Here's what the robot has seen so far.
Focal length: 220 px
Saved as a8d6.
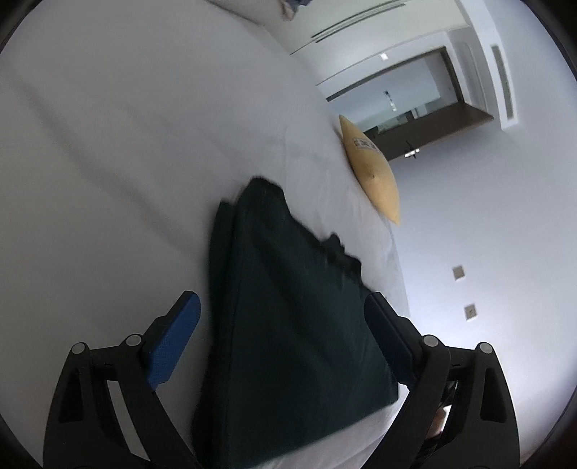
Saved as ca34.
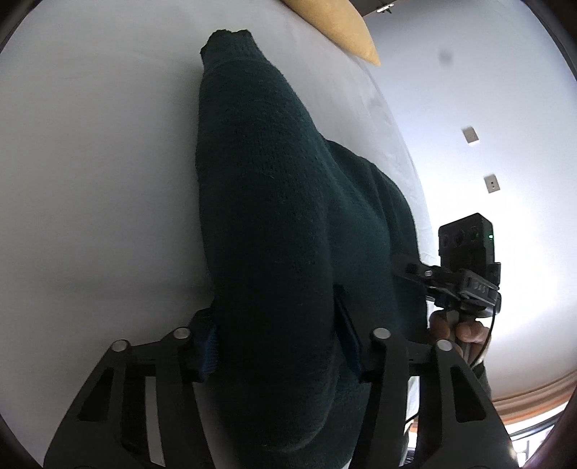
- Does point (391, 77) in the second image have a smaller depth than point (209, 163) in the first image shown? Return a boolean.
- false
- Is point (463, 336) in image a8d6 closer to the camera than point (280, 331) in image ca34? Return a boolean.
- false
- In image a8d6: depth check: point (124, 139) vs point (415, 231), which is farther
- point (415, 231)
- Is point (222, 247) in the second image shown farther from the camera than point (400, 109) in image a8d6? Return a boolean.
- false
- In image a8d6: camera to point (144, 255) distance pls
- 13.7 centimeters
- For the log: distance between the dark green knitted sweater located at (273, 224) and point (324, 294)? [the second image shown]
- 3.6 centimeters
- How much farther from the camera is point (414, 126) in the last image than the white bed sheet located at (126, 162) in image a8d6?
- 130.5 centimeters
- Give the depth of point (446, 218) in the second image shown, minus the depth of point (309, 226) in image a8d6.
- 101.8 centimeters
